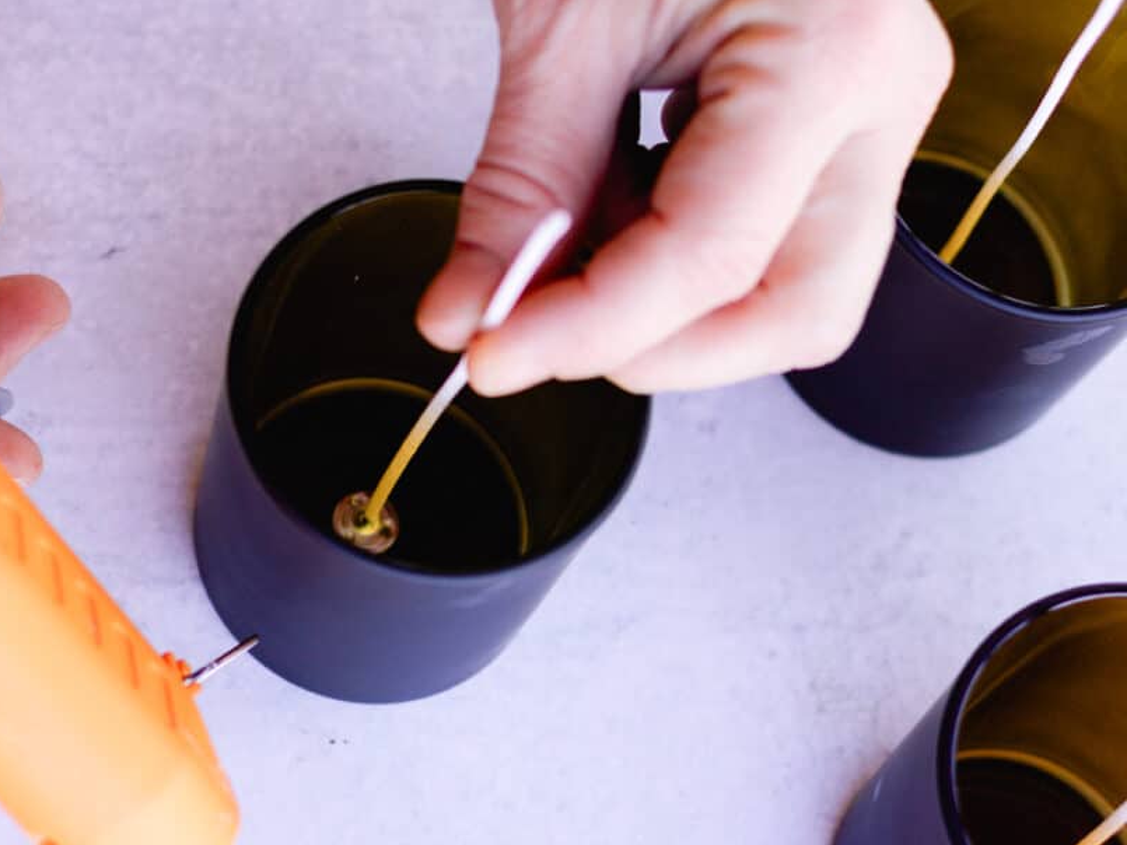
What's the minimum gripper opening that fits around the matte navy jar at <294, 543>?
around 8.8 cm
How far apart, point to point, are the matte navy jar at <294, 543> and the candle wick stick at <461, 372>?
around 4.3 cm
